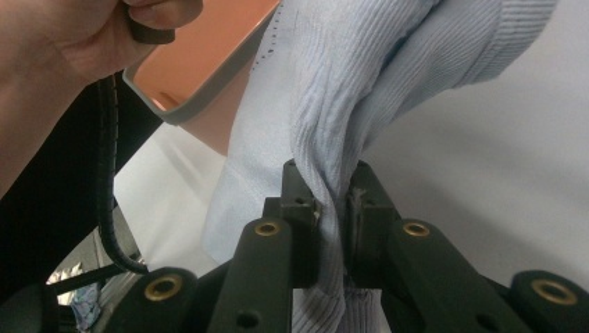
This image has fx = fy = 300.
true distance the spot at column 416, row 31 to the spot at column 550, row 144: 0.162 meters
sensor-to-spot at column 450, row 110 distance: 0.229 meters
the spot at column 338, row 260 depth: 0.084 meters
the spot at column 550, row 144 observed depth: 0.185 meters
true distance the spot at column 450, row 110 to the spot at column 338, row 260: 0.193 meters
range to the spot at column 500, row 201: 0.182 meters
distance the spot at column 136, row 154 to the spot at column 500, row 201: 0.430 meters
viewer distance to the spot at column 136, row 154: 0.429 meters
